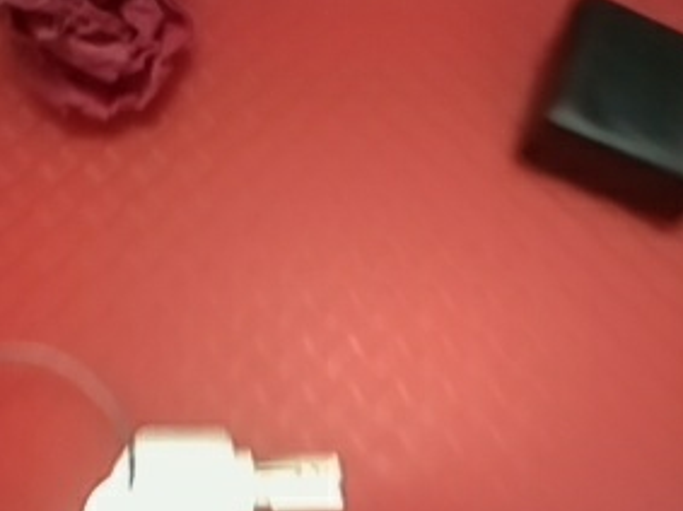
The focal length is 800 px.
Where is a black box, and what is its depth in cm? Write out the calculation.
Position in the image: (623, 124)
Edge pixels: (599, 190), (669, 29)
Size in the image = √((669 − 599)² + (190 − 29)²) = 176 px
Physical size ≈ 4.7 cm
Depth = focal length × physical size / size in the image = 800 × 4.7 / 176 = 21.4 cm
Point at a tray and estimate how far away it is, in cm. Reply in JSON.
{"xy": [312, 259], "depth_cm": 20.7}
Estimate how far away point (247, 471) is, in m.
0.20
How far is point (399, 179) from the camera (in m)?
0.21
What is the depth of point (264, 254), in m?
0.21
